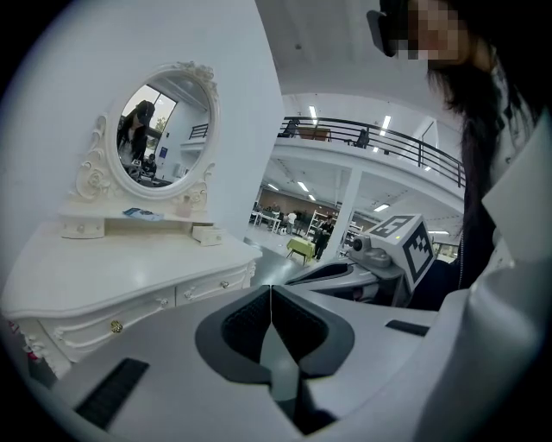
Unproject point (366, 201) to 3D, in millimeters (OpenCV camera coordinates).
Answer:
(3199, -659, 3984)

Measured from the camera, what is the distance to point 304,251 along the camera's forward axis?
3.450 m

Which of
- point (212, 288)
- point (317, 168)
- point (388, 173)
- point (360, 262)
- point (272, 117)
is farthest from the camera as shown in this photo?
point (317, 168)

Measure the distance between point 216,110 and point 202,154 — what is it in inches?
10.09

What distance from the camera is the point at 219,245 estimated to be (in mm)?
630

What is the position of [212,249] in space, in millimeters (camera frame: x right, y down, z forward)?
(-287, 137, 561)

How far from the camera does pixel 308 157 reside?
9.554ft

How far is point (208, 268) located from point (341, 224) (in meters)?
2.662

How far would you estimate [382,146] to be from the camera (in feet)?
7.899

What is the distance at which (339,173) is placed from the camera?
3.168 m

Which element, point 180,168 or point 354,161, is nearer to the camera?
point 180,168

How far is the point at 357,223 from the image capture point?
182.28 inches

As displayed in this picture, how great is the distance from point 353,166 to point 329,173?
0.974 m

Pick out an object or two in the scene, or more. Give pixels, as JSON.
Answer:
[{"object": "mirror", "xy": [164, 129]}]

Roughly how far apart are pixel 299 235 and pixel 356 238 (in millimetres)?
5253

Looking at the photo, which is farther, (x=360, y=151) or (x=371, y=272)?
(x=360, y=151)

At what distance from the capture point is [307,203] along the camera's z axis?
5.238 m

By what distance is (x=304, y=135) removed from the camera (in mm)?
3022
